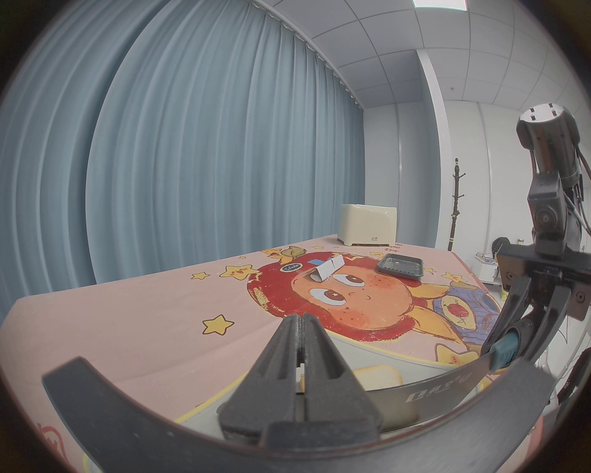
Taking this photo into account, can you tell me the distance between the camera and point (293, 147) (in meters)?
1.141

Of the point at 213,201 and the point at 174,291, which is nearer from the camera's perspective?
the point at 174,291

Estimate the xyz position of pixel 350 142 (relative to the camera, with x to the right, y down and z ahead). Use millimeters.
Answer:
(779, -1333, 2040)

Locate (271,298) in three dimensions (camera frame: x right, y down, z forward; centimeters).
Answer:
(-3.6, 9.5, 22.6)

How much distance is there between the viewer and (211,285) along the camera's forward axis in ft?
0.823

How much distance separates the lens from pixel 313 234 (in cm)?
152.6

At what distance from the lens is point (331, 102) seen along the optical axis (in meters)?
1.540

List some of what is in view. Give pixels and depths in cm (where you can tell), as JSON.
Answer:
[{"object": "cream toaster", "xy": [367, 224], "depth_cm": 59.1}, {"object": "small white card", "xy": [327, 269], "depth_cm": 30.7}, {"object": "knife", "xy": [431, 387]}, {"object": "dark plate", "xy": [400, 266], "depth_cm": 33.5}]

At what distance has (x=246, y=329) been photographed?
158 mm

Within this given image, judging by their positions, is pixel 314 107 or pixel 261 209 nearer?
pixel 261 209

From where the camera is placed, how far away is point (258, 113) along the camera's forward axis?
2.826 ft

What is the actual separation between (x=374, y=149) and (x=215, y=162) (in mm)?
2812

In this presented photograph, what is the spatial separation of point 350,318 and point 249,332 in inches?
4.82

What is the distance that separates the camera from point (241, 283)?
26.9 cm

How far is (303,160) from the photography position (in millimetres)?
1259

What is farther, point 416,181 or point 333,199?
point 416,181

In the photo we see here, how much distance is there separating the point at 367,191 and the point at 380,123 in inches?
52.32

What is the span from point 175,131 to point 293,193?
0.882 meters
